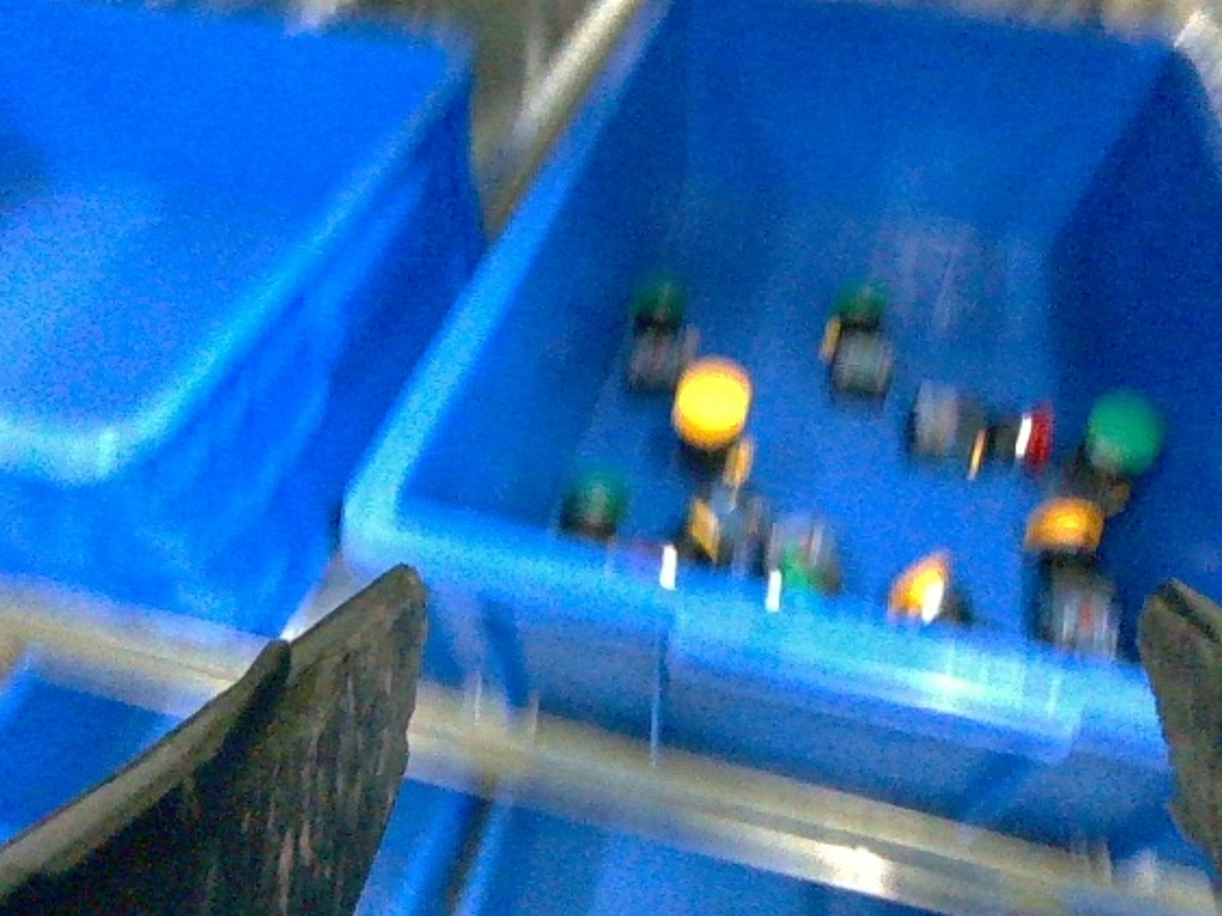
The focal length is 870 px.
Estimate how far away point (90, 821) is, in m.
0.063
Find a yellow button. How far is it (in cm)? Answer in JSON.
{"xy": [717, 389], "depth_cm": 48.0}
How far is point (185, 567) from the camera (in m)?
0.341
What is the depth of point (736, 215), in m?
0.686
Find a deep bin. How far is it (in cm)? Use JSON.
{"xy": [1045, 189], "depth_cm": 65.3}
